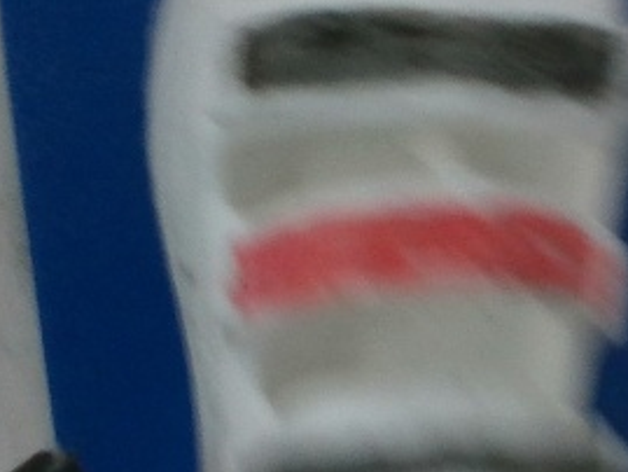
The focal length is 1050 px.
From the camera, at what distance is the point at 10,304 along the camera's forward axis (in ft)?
0.505

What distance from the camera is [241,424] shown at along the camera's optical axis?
5.02 inches

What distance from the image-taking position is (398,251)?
0.414 ft

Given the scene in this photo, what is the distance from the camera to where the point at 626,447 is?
173 millimetres

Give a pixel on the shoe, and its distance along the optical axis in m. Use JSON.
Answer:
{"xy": [414, 153], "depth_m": 0.135}

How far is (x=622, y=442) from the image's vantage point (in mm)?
172

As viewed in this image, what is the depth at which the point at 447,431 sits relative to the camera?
128 millimetres

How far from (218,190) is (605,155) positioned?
57 millimetres

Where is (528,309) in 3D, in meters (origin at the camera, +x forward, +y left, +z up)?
(0.133, -0.027, -0.009)

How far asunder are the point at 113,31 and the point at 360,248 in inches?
1.98

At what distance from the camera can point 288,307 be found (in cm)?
12.7

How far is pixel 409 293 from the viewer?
12.8 centimetres

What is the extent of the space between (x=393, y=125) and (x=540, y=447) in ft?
0.148

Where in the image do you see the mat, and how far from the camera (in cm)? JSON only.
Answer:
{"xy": [87, 127], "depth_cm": 15.1}

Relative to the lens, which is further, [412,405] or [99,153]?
[99,153]

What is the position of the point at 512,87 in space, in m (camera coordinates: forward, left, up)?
(0.135, -0.025, 0.019)
